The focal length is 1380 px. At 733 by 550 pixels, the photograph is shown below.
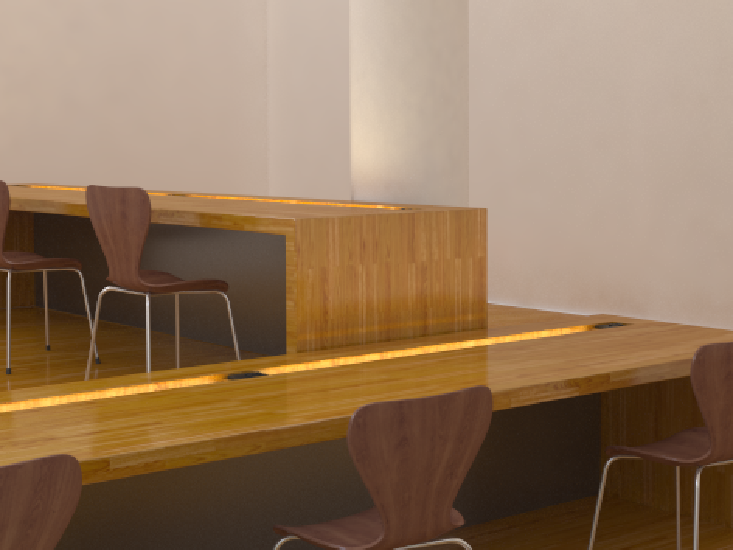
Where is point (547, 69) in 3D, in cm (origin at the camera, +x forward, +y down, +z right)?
(650, -97, 85)

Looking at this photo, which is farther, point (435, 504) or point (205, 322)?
point (205, 322)

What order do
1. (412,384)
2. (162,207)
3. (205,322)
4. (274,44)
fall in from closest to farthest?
(412,384)
(162,207)
(205,322)
(274,44)

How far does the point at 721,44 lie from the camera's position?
575cm

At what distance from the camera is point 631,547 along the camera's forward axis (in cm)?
413

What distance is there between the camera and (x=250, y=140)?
8.19 meters

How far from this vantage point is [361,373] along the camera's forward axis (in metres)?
3.57

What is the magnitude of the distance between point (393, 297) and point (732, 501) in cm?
123

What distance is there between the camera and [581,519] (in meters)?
4.43

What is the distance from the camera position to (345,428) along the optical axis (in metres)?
3.05

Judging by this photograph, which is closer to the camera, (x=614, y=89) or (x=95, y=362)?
(x=95, y=362)

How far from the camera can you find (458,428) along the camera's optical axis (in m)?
2.87

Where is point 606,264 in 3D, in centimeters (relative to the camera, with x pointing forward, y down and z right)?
(632, -5, 109)

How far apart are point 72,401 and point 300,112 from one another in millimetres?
4884

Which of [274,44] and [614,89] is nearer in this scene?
[614,89]

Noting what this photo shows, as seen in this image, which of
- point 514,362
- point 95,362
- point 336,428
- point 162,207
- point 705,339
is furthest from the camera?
point 95,362

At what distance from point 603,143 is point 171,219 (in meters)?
2.57

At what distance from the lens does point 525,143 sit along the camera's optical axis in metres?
6.65

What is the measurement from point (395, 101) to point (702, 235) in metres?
1.79

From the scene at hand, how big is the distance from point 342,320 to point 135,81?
4.02 meters

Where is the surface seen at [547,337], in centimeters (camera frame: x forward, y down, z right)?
(418, 19, 54)

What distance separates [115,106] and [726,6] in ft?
11.3

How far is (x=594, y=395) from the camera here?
15.4ft
